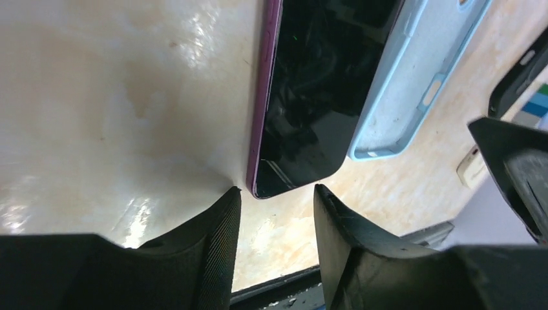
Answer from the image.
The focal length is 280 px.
With respect to the fingers, the phone at x=324, y=35 is located on the right.
To reach the blue case at x=436, y=22, the hand has to go right.
The camera depth at the blue case at x=436, y=22 is 17.2 cm.
Ignoring sideways offset, the phone at x=324, y=35 is ahead of the fingertips along the approach axis by 3.4 cm.
Straight-line range from the fingertips to the lilac case at x=273, y=14: 8.5 cm.
